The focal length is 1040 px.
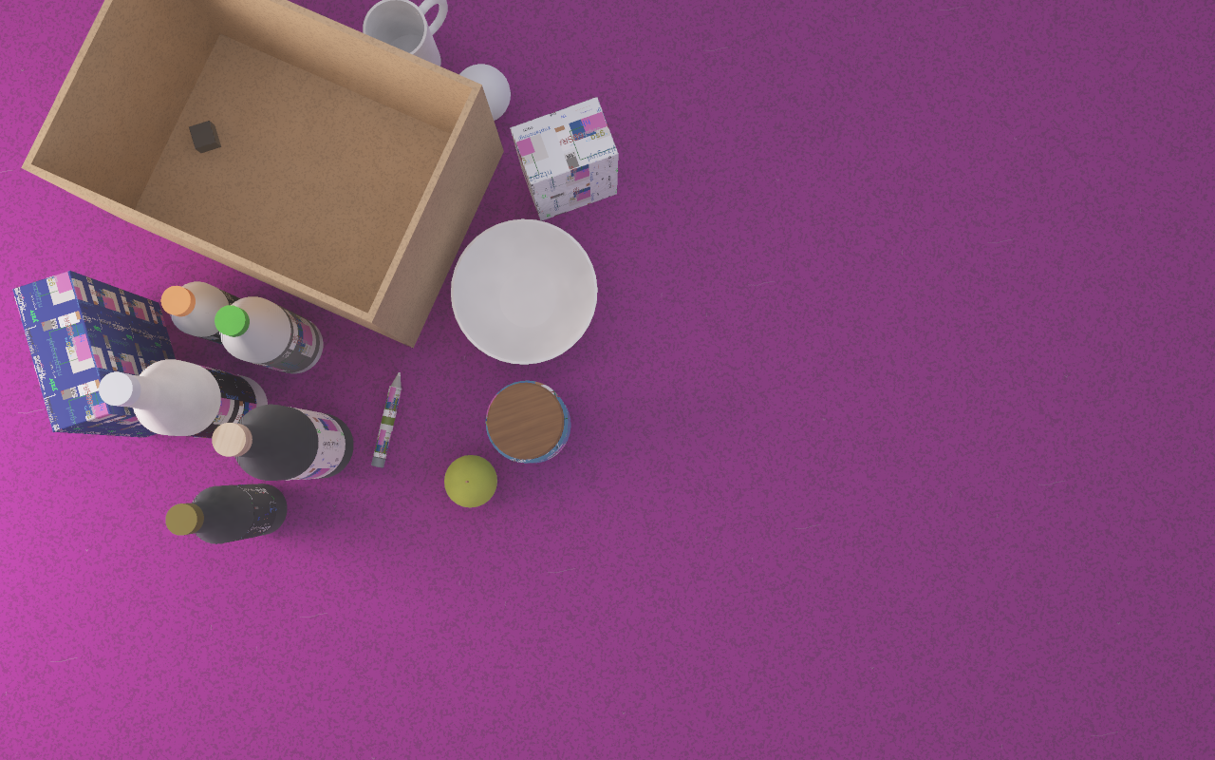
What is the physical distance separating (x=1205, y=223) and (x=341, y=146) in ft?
3.408

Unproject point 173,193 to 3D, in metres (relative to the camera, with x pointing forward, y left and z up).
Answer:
(1.246, 0.519, 0.223)

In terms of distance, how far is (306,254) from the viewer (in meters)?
1.240

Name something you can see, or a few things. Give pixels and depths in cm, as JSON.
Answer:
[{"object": "marker", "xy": [387, 423], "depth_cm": 121.2}, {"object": "jar", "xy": [528, 422], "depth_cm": 110.8}]

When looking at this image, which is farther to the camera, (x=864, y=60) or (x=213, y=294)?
(x=864, y=60)

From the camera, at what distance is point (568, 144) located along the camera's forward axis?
1087 millimetres

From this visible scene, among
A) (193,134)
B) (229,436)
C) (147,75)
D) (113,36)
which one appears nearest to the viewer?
(229,436)

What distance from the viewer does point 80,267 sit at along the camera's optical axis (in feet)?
4.073

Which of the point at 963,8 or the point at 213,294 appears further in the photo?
the point at 963,8

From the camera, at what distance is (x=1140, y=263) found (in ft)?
4.078

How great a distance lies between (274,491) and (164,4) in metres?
0.547

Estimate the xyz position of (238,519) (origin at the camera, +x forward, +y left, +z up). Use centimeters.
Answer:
(107.0, 37.8, -14.3)

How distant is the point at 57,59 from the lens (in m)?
1.262

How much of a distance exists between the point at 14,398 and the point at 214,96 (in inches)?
16.86

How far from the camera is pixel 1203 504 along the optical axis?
1.220 metres

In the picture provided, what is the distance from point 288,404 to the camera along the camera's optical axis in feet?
4.030

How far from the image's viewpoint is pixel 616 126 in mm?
1256

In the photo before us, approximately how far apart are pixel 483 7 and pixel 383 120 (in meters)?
0.184
